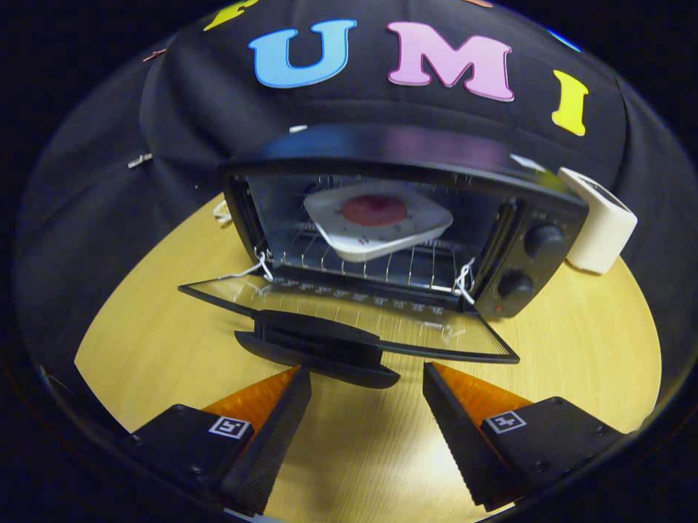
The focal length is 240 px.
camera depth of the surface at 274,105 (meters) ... 0.565
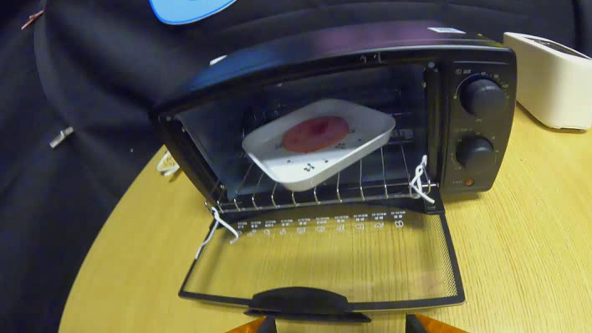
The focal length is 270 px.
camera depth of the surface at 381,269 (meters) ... 0.222
